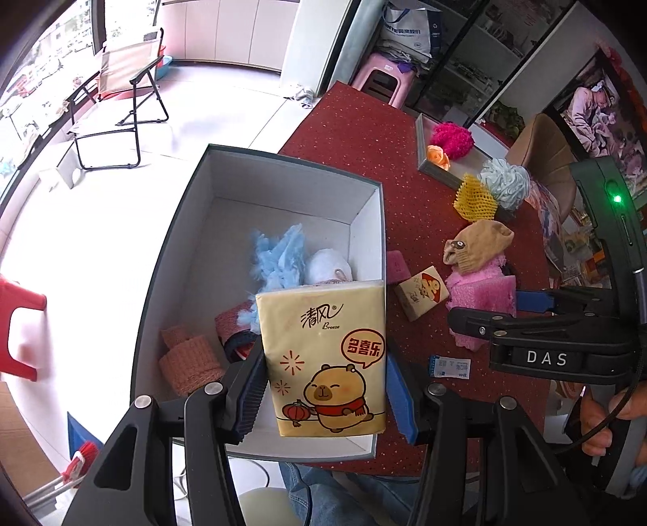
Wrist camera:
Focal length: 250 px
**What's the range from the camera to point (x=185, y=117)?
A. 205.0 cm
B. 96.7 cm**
B

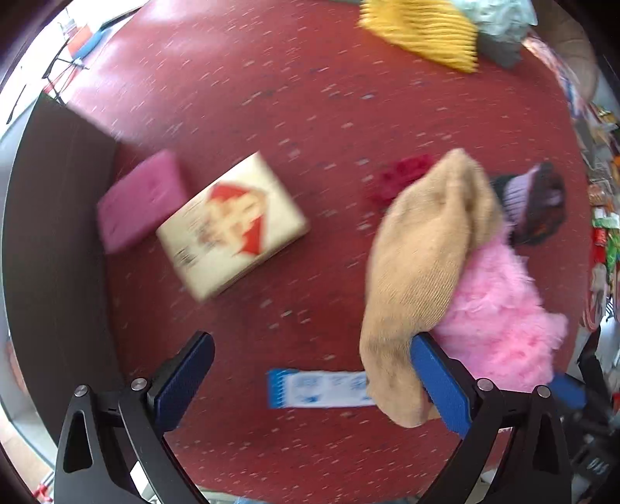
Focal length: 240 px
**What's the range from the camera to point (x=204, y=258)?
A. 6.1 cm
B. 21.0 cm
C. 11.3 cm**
C

